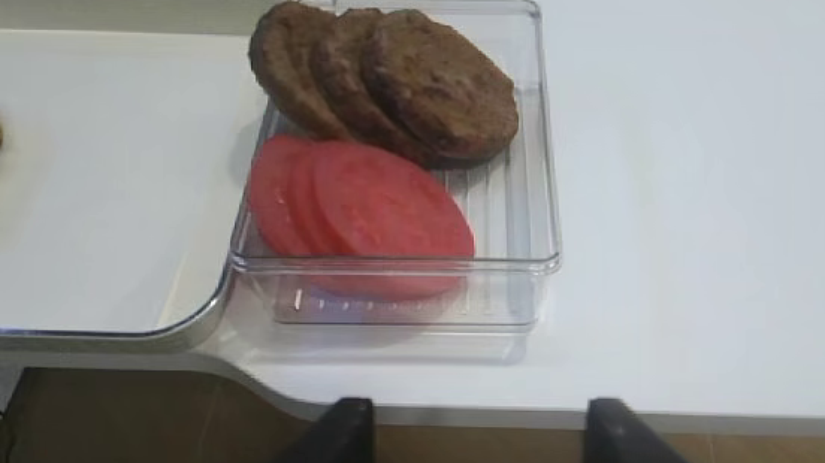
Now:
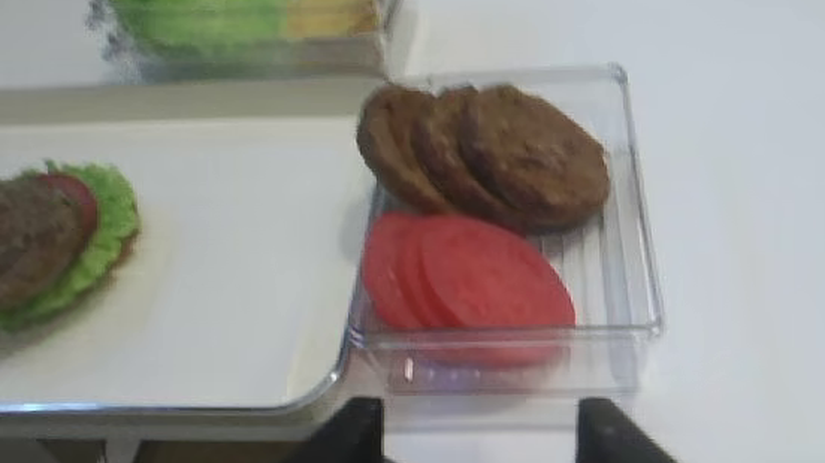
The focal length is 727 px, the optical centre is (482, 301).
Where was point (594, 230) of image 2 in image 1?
[499, 166]
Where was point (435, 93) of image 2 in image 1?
[338, 13]
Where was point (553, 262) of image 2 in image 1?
[456, 195]
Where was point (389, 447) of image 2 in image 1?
[273, 379]
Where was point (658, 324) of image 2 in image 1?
[555, 259]
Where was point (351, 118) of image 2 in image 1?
[245, 35]
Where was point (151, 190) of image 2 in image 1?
[19, 101]
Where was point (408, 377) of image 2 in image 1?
[297, 306]
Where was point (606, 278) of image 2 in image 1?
[508, 216]
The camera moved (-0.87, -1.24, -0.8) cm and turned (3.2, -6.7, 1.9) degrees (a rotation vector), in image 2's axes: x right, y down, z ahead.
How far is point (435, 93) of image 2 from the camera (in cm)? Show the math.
In image 1: (338, 13)
Lens distortion: small
Corrected for the turn = (338, 13) rotated by (-3.2, 6.7, -1.9) degrees = (418, 67)
Parallax in y = 67 - 93 = -26 px
Pixels from centre = 67 - 301 = -234 px
Depth = (focal length × move down - pixels from centre × move ahead) / parallax = (727 × (-1.24) - (-234) × (-0.8)) / (-26) = (-901.48 - 187.2) / (-26) = -1088.68 / (-26) = 41.9 cm
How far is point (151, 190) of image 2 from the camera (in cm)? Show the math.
In image 1: (19, 101)
Lens distortion: small
Corrected for the turn = (19, 101) rotated by (-3.2, 6.7, -1.9) degrees = (130, 168)
Parallax in y = 168 - 190 = -22 px
Pixels from centre = 168 - 301 = -133 px
Depth = (focal length × move down - pixels from centre × move ahead) / parallax = (727 × (-1.24) - (-133) × (-0.8)) / (-22) = (-901.48 - 106.4) / (-22) = -1007.88 / (-22) = 45.8 cm
